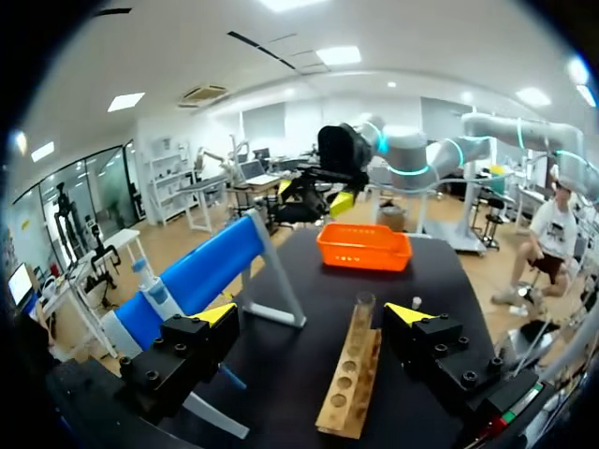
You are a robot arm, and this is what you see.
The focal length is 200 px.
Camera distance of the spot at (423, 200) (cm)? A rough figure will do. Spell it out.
One hundred sixty-nine centimetres.

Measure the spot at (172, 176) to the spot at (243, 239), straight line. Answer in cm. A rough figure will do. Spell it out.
Four hundred fifty-nine centimetres.

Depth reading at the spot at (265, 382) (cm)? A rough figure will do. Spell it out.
Thirty centimetres.

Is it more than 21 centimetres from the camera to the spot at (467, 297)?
Yep.

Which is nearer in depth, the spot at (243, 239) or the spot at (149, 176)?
The spot at (243, 239).

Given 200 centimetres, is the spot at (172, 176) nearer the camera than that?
Nope.

